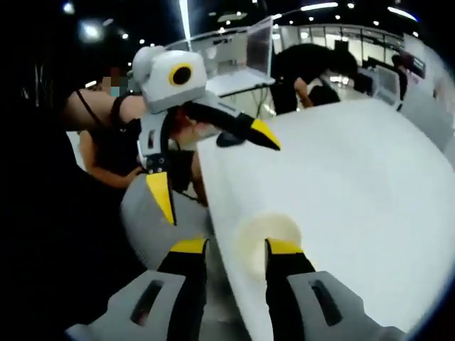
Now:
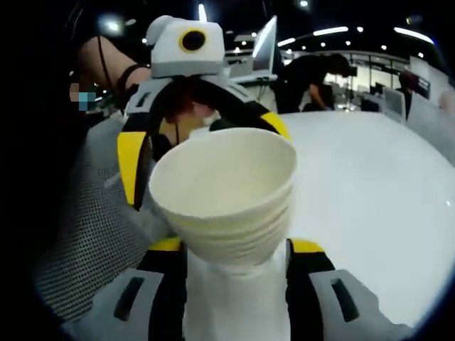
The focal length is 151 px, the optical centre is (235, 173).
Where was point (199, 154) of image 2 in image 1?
[248, 229]
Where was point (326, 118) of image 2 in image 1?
[322, 115]
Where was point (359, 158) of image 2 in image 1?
[350, 166]
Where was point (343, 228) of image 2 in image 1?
[331, 235]
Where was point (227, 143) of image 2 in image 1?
[262, 220]
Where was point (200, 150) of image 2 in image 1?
[248, 227]
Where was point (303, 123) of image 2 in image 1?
[300, 124]
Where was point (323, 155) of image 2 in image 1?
[319, 168]
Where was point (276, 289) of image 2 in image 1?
hidden
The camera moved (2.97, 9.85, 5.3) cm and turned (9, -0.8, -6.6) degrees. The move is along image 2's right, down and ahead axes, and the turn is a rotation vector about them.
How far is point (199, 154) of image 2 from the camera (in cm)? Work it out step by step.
Same point in image 1: (248, 229)
Lens distortion: small
Without the rotation = (248, 229) rotated by (-9, 0.8, 6.6) degrees = (243, 259)
Disparity in y = 259 − 154 = 105 px
Pixels from centre = 259 − 173 = 86 px
Depth = (focal length × move down − pixels from centre × move ahead) / disparity = (151 × 9.85 − 86 × 5.3) / 105 = (1487.35 − 455.8) / 105 = 1031.55 / 105 = 9.8 cm
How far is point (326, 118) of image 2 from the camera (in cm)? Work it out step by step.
Same point in image 1: (322, 115)
Lens distortion: too large to triangulate
Depth by eye ≈ 46.5 cm
